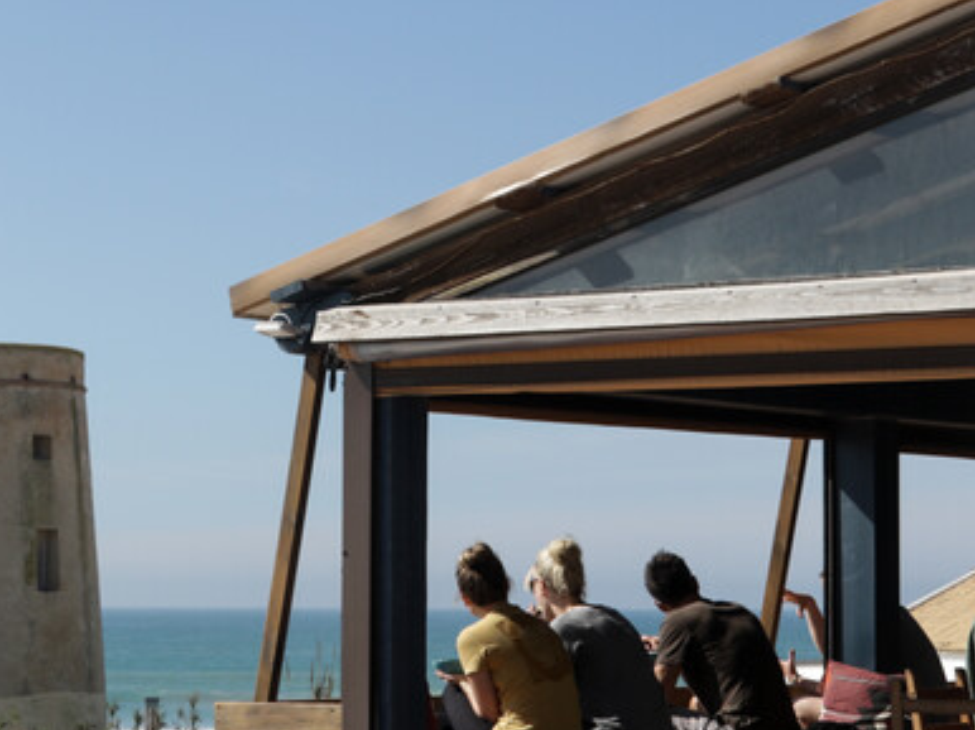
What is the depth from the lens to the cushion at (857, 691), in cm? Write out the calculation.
Edge pixels: (821, 692), (892, 692)
Real span across the view: about 31.6 cm
Span in the image = 892 - 821 = 71 px
Focal length: about 2200 px
Distance from the camera = focal length * real span / span in the image = 2200 * 31.6 / 71 = 979.2 cm
